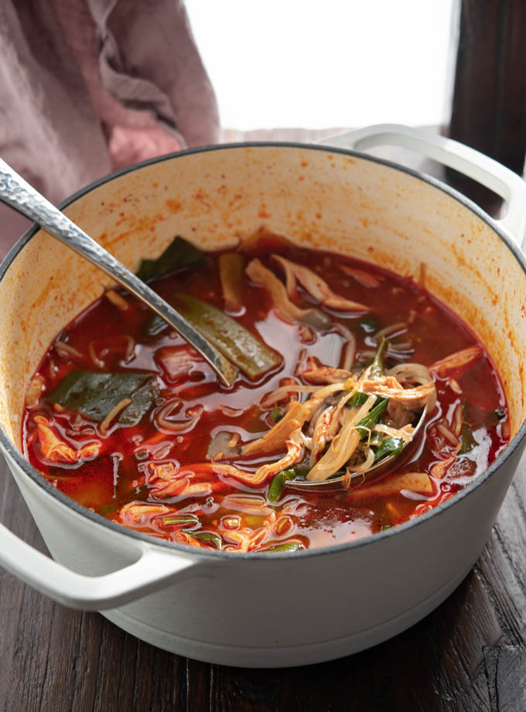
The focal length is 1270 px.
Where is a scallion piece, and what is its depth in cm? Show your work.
Pixel: (228, 337)
Edge pixels: (175, 295), (270, 368)
Size in the image = √((270 - 175)² + (368 - 295)²) = 120 px
Real size ≈ 6.1 cm
Distance from the camera = focal length · real size / size in the image = 1270 · 6.1 / 120 = 64.6 cm
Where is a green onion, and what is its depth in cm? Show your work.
Pixel: (106, 394)
Edge pixels: (45, 395), (157, 395)
Size in the image = 157 - 45 = 112 px
Real size ≈ 5.4 cm
Distance from the camera = focal length · real size / size in the image = 1270 · 5.4 / 112 = 61.2 cm
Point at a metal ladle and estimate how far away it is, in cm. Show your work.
Pixel: (357, 475)
Edge pixels: (291, 489), (421, 429)
Size in the image = √((421 - 291)² + (489 - 429)²) = 143 px
Real size ≈ 6.3 cm
Distance from the camera = focal length · real size / size in the image = 1270 · 6.3 / 143 = 56.0 cm
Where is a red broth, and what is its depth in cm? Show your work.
Pixel: (243, 415)
Edge pixels: (22, 431), (502, 392)
Size in the image = √((502 - 22)² + (431 - 392)²) = 482 px
Real size ≈ 22.6 cm
Distance from the camera = focal length · real size / size in the image = 1270 · 22.6 / 482 = 59.5 cm
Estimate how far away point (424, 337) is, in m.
0.640
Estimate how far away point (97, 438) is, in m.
0.593
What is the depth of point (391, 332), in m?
0.641
